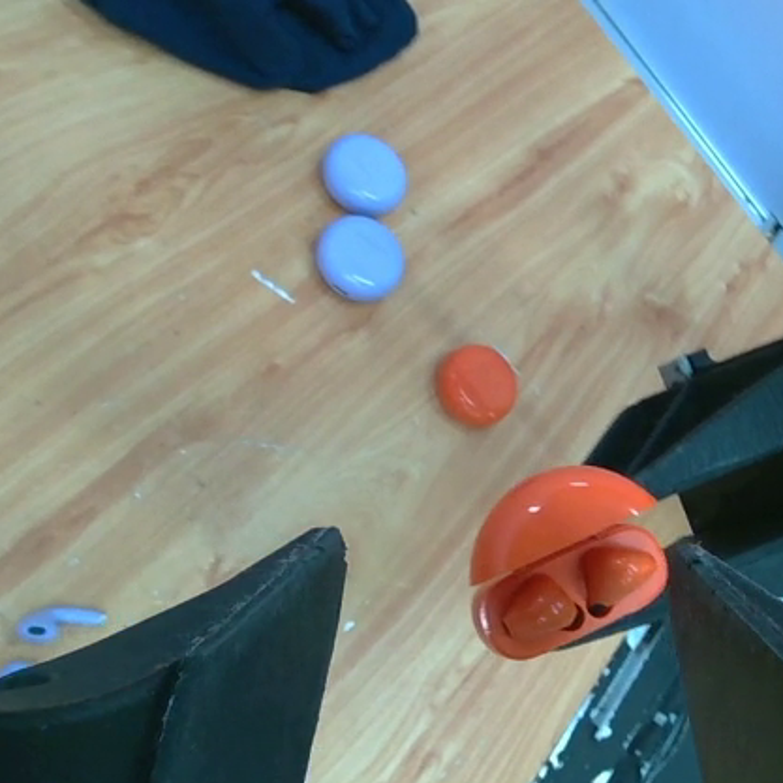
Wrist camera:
Camera view: the round lilac puck at 361,258 left or right of the gripper? Left
Looking at the image, how far left or right of the fingertips is the dark blue cloth at 301,46, in inches? 4.9 in to the left
What's the distance to the round lilac puck at 361,258 from the camera position, in inches? 16.1 in
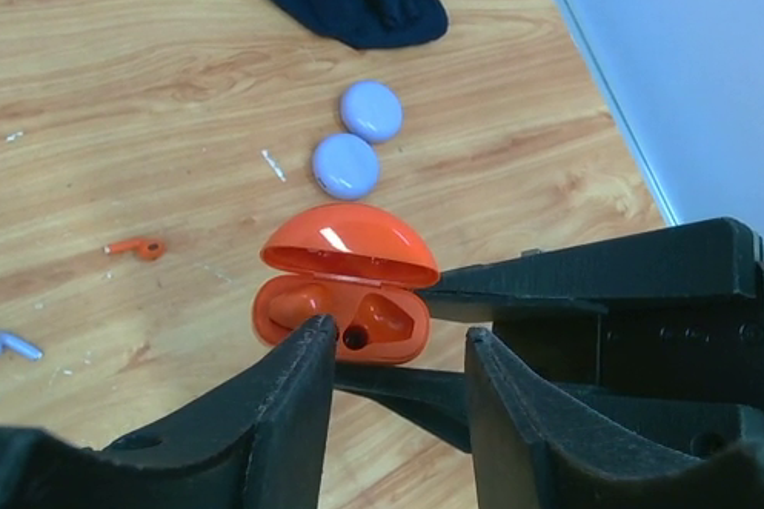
Camera view: the orange-red earbud at 305,302 left or right of the gripper? Left
Looking at the image, how far left or right of the fingertips is the orange-red charging case at 352,260, in inches? 0.4 in to the left
What's the distance to the orange-red earbud at 305,302 from the camera position, in inches? 6.1 in
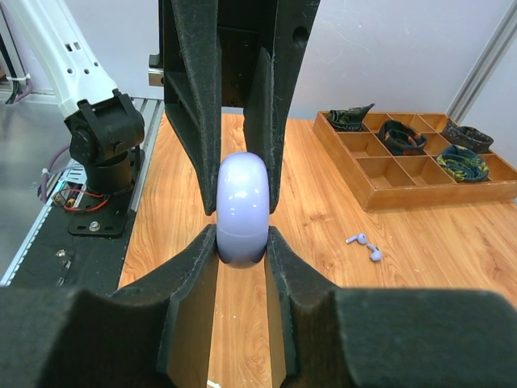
Camera view: the lilac earbud at 359,238 left or right of the gripper? Right
What's the distance to the lilac charging case at 243,186 from the camera position, in inches? 4.6 in
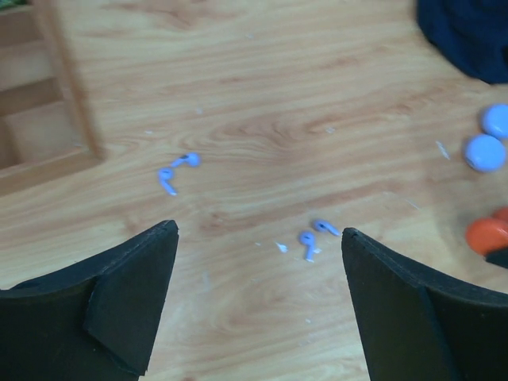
Camera view: the lilac earbud at 193,159 left or right of the gripper? Left
What's the distance to the lilac earbud at 193,159 from the camera position, in inches? 14.1 in
